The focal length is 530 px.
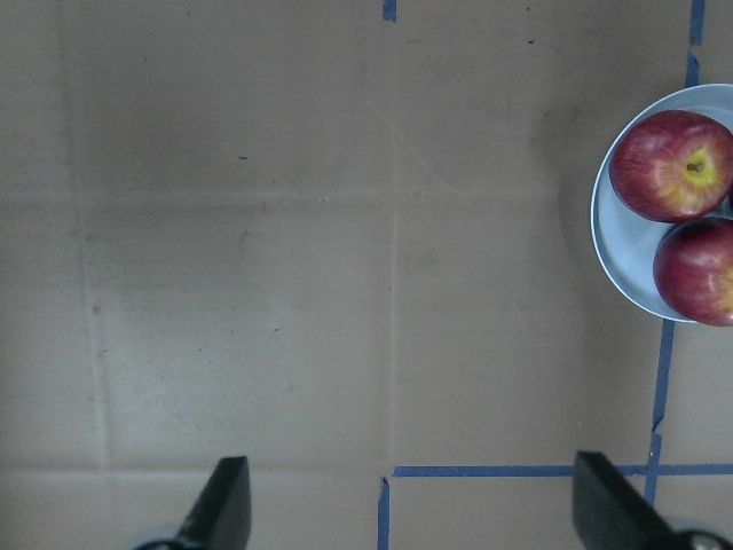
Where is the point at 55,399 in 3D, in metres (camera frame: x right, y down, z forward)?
(-0.265, 0.105, 0.449)

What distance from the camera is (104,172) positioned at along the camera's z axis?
419 mm

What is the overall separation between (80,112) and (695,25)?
0.477 metres

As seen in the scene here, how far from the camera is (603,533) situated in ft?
0.415

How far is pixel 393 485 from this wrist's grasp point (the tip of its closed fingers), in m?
0.329

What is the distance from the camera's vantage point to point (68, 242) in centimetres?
42.8

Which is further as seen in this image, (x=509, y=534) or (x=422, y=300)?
(x=509, y=534)

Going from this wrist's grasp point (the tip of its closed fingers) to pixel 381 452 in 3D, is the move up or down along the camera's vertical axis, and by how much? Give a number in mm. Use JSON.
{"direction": "down", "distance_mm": 95}

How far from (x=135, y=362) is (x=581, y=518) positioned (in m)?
0.395

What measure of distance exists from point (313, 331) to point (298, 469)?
12.4 centimetres

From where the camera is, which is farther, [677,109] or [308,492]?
[308,492]

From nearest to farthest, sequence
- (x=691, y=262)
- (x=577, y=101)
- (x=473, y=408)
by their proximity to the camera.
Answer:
(x=691, y=262) → (x=577, y=101) → (x=473, y=408)

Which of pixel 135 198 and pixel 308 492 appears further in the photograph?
pixel 308 492

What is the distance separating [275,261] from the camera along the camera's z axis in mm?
432

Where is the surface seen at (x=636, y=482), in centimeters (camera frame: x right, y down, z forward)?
(23.5, 18.3, 46.6)

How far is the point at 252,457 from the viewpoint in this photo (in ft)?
1.507

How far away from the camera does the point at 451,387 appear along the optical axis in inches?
17.74

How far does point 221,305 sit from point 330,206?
121 millimetres

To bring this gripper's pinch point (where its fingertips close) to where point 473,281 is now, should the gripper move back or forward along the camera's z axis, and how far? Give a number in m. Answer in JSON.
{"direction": "forward", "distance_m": 0.276}

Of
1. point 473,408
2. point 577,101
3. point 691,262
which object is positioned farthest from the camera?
point 473,408

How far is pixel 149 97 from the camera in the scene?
41.0cm

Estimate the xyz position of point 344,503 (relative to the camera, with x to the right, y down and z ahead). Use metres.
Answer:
(-0.022, 0.200, 0.467)

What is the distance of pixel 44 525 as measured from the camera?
1.538 feet

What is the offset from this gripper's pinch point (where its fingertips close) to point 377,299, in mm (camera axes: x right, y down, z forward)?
(-5, -37, 277)

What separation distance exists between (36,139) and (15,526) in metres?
0.339

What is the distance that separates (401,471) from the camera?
0.462 m

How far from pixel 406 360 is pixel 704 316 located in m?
0.225
